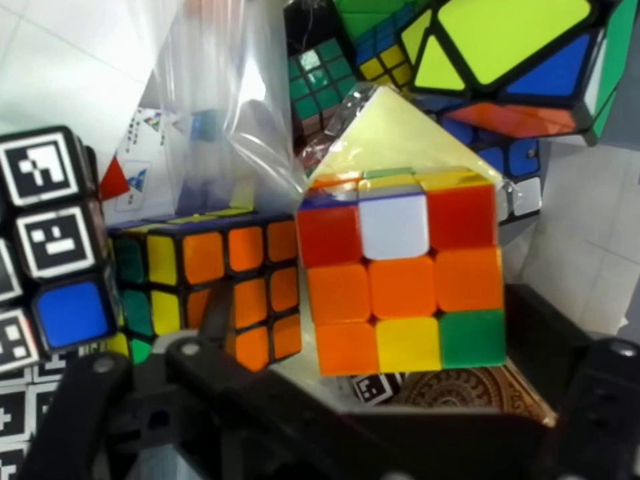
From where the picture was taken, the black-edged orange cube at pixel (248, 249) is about 15.8 cm away.
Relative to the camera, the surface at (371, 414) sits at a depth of 9.7 cm.
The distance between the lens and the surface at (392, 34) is 21.7 cm.
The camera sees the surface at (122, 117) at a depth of 16.3 cm.
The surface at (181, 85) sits 17.8 cm from the camera.
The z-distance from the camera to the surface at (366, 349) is 15.5 cm.
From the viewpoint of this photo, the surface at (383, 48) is 21.4 cm away.
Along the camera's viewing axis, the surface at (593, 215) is 21.1 cm out.
